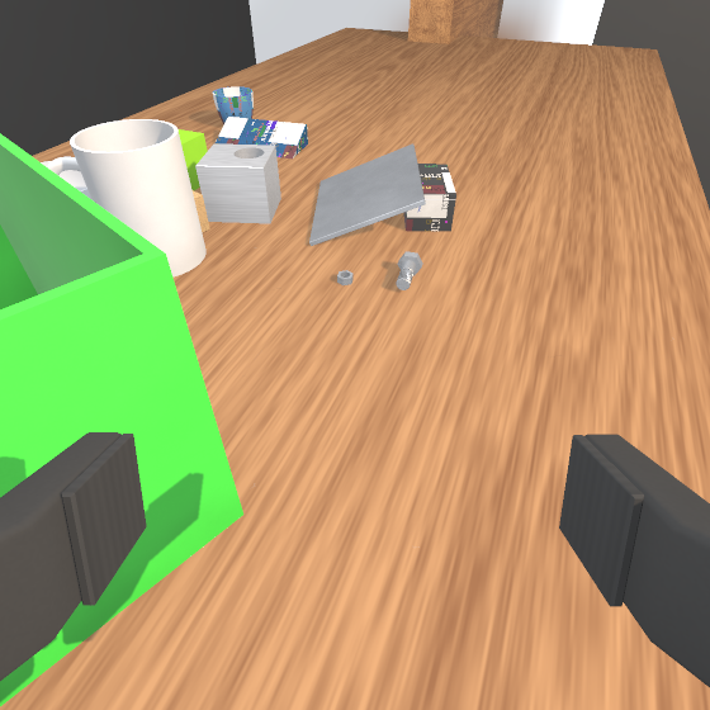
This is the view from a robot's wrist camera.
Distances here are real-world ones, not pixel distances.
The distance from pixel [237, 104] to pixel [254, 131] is 2.4 inches.
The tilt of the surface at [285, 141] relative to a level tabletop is 24 deg.
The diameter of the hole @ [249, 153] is 1.2 inches.
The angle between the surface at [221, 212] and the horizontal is 90 deg.
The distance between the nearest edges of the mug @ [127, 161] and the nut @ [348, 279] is 5.2 inches.
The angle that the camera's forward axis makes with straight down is 48 deg.
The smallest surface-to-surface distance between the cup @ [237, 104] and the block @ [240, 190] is 8.8 inches.
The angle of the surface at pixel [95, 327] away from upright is 0 deg.
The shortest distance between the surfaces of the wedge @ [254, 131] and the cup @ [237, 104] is 0.6 inches.
